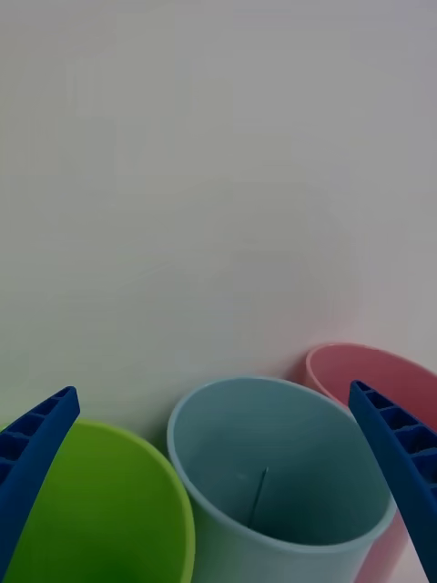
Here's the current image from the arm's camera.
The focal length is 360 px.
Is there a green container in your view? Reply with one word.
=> Yes
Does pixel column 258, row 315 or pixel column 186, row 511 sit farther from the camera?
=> pixel column 258, row 315
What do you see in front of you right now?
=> Green, light blue and pink open containers sit side by side against a pale, plain background, with two blue gripper fingers at the edges of the view.
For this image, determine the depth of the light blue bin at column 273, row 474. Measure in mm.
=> roughly 356 millimeters
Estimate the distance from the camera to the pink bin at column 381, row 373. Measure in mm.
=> roughly 441 millimeters
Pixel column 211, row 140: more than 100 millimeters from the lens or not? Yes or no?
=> yes
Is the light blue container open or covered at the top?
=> The light blue container is open at the top.
